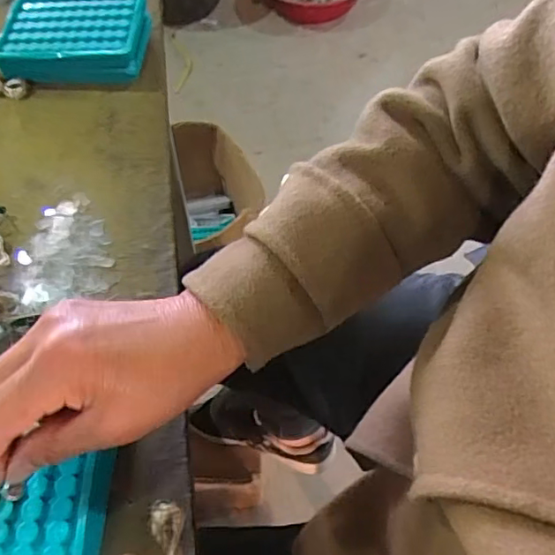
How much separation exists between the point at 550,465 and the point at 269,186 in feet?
4.115

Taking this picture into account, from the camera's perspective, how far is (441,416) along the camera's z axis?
9.50 inches

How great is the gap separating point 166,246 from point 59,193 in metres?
0.105

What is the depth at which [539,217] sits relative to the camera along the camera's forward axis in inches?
8.91

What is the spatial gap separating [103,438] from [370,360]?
28.4cm

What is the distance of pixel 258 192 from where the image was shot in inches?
40.48

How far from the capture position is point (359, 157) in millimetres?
312

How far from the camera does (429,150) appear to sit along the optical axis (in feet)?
1.000

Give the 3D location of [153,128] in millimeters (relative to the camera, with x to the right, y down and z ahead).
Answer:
(-110, -132, 489)

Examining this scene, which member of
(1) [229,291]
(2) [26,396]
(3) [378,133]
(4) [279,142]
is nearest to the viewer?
(2) [26,396]

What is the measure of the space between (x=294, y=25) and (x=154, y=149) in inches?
56.34

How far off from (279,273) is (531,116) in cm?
14.1

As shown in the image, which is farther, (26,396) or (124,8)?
(124,8)

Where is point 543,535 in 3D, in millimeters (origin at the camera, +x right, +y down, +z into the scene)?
(93, 90, 198)

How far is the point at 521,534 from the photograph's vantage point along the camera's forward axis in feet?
0.657

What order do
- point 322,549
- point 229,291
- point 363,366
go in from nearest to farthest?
point 229,291, point 322,549, point 363,366

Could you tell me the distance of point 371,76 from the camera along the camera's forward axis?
1.695m

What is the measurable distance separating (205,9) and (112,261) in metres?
1.562

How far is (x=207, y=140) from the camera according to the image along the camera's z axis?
1.109 m

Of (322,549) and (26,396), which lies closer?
(26,396)

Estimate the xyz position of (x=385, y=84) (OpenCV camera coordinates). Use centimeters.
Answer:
(33.5, -60.3, 175.1)

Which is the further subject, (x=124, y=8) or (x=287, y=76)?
(x=287, y=76)

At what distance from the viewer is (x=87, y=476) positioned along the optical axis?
29.6cm
